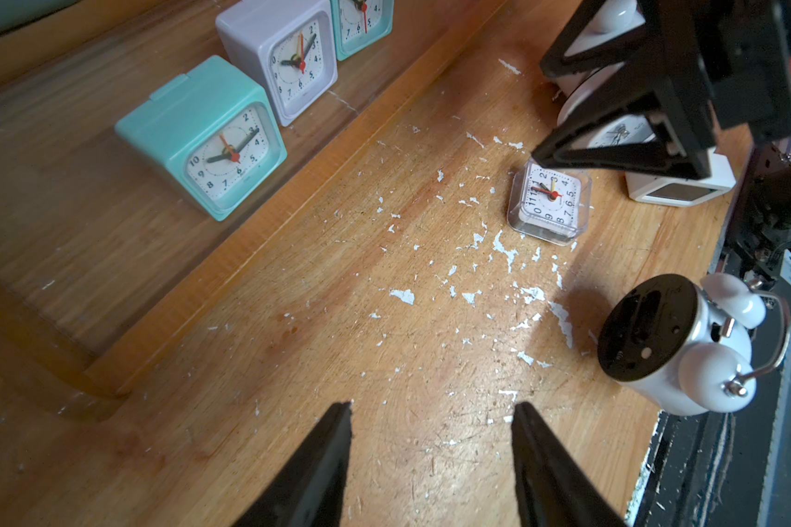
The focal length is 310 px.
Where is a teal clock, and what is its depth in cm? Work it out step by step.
Position in the image: (204, 131)
Endpoints: (166, 175), (258, 85)
Size in pixels = sqrt((258 - 166)**2 + (175 - 85)**2) = 129 px
Physical size ~ 5.9 cm
Depth = focal length * physical size / size in pixels = 310 * 5.9 / 129 = 14.2 cm
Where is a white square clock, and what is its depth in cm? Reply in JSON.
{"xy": [275, 31], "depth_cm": 17.3}
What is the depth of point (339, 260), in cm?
22.4
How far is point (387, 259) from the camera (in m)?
0.235
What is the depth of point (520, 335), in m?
0.249
